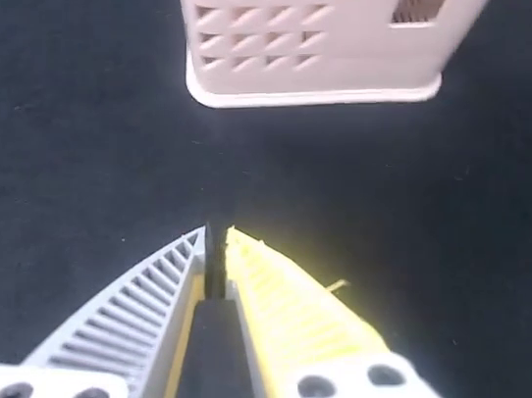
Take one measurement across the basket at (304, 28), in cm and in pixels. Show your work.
True size ≈ 13.4 cm
Edge pixels: (184, 18), (476, 18)
Apparent size = 476 - 184 = 292 px
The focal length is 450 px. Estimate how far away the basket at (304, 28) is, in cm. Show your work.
Depth = focal length * true size / apparent size = 450 * 13.4 / 292 = 20.7 cm
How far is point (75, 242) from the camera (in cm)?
21.0
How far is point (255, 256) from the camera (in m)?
0.11
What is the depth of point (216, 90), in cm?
24.8
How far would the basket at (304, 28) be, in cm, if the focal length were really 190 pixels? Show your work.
Depth = focal length * true size / apparent size = 190 * 13.4 / 292 = 8.7 cm
